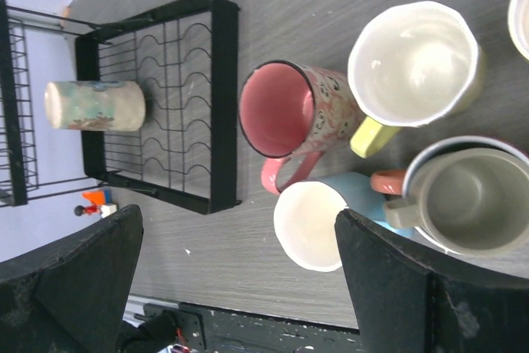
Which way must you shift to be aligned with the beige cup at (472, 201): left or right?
right
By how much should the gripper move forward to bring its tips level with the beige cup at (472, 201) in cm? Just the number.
5.4
